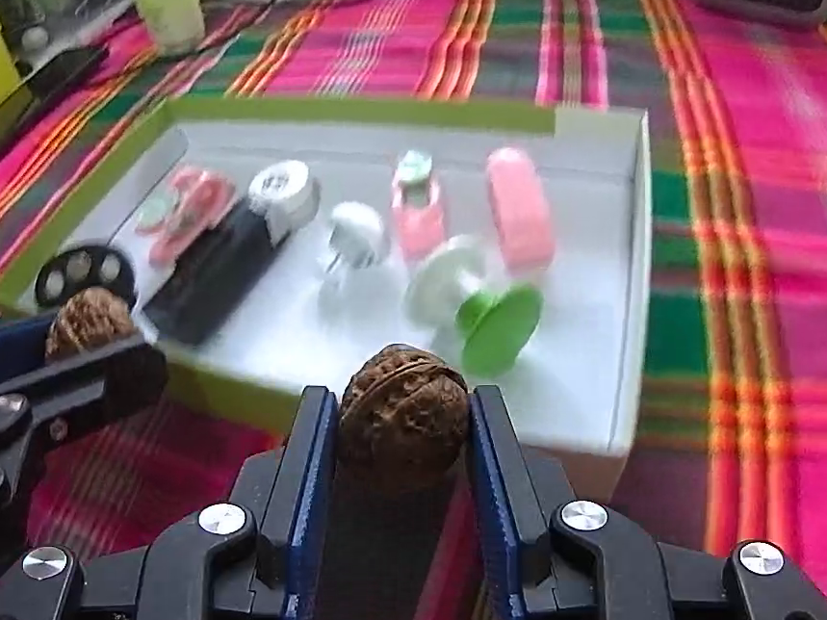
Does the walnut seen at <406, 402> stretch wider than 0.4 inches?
Yes.
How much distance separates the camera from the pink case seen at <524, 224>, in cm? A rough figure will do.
20 centimetres.
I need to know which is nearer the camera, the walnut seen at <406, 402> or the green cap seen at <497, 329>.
The walnut.
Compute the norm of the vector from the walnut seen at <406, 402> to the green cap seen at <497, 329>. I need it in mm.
71 millimetres.
